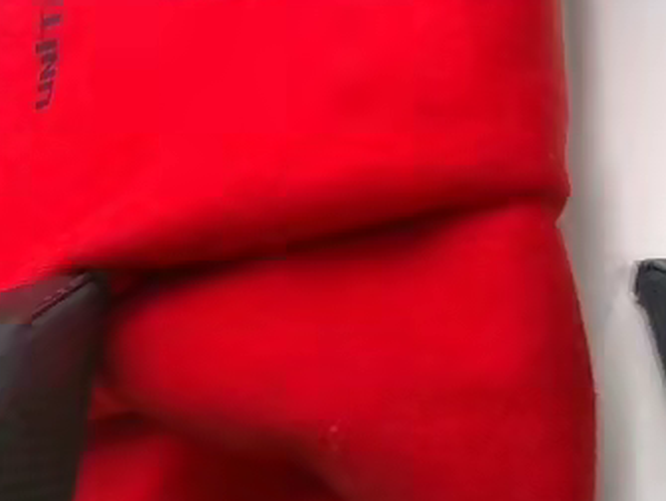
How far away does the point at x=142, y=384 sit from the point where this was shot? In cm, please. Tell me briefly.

Close to 9.2 cm.

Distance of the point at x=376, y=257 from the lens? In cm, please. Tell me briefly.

Looks like 9.4 cm.

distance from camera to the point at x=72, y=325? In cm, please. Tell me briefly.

Maybe 8.3 cm.

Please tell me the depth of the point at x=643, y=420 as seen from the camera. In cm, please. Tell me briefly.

Roughly 9.9 cm.

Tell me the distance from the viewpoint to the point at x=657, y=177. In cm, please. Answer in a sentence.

It's about 11.5 cm away.

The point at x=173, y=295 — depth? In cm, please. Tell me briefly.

9.5 cm, roughly.

